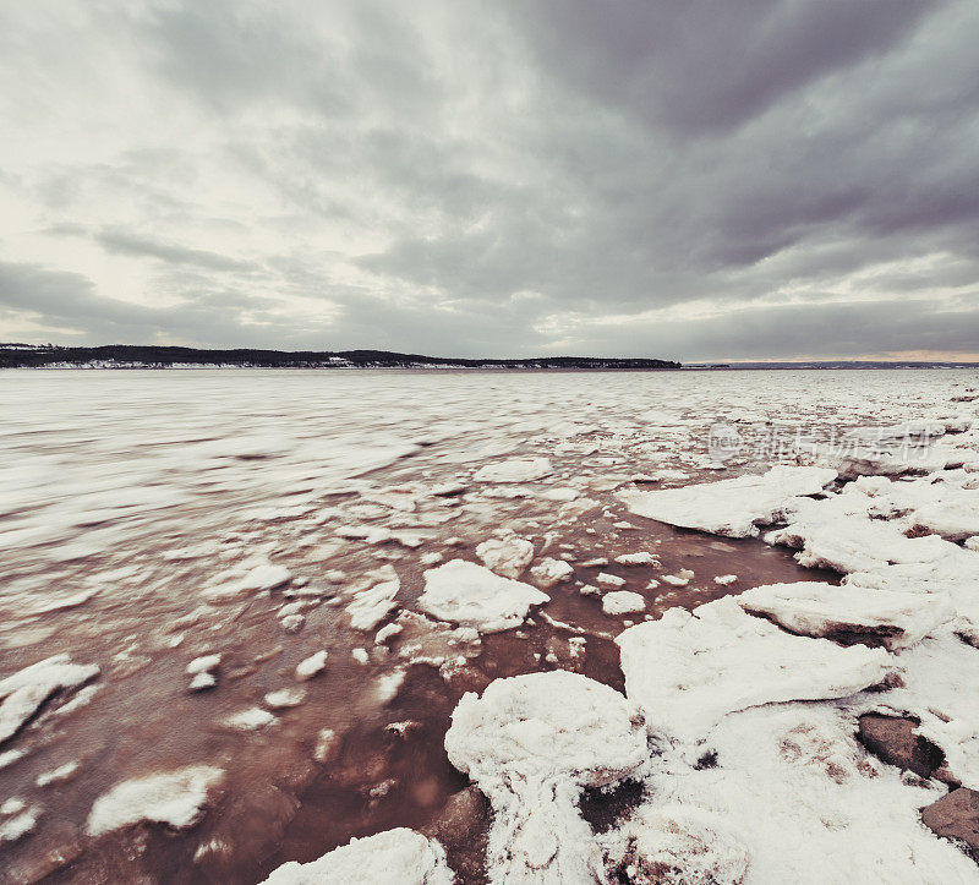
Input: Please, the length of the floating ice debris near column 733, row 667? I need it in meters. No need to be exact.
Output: Around 1.3 m.
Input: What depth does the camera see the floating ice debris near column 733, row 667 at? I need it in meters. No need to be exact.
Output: Around 2.4 m.
